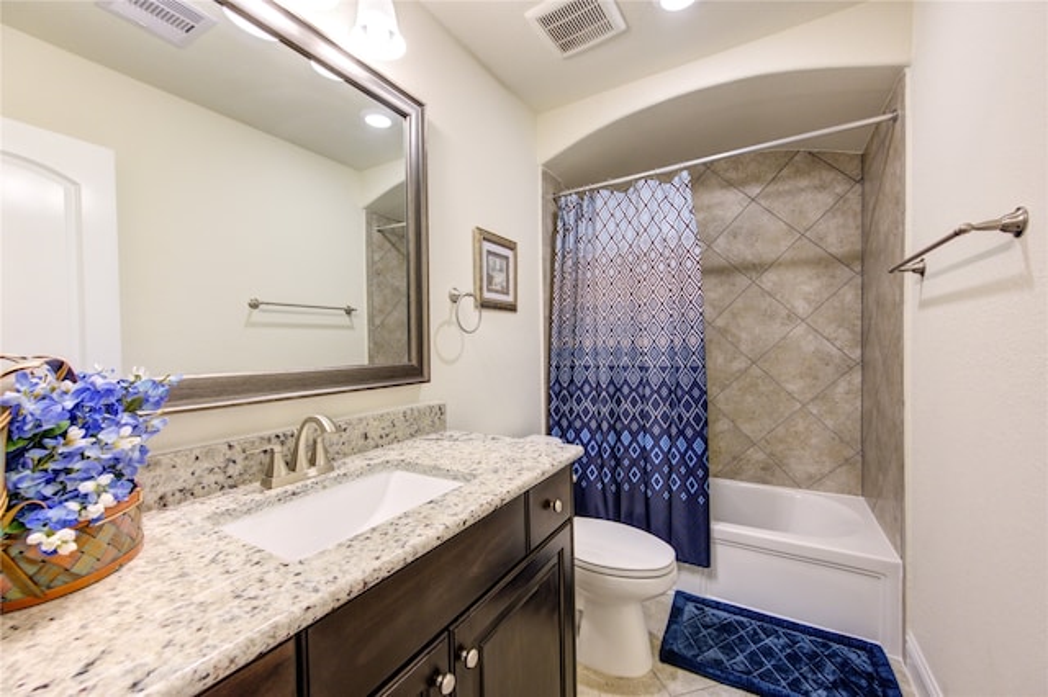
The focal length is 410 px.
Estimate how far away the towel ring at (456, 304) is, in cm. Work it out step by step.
Edges: (456, 287), (467, 334)
Physical span ~ 18.1 cm
Span in the image = sqrt((467 - 456)**2 + (334 - 287)**2) = 48 px
Depth = focal length * physical span / span in the image = 410 * 18.1 / 48 = 154.6 cm
